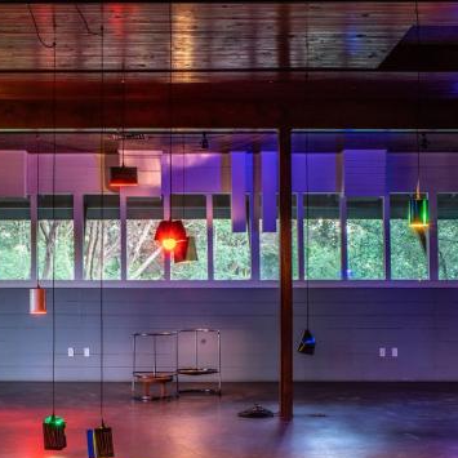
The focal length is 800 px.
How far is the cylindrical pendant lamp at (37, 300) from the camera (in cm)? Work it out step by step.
Edges: (38, 286), (38, 315)
Real size ≈ 35.0 cm
Size in the image = 315 - 286 = 29 px
Depth = focal length · real size / size in the image = 800 · 35.0 / 29 = 965.5 cm
